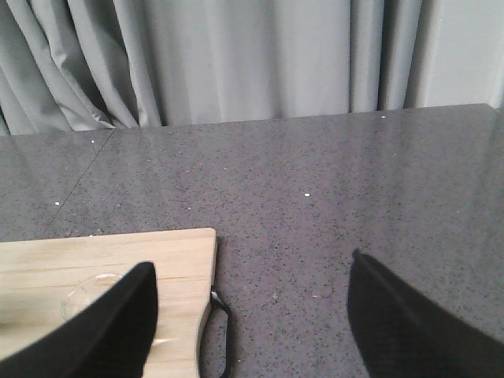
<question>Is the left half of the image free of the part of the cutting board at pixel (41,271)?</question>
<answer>no</answer>
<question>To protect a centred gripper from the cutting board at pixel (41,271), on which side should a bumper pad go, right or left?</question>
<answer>left</answer>
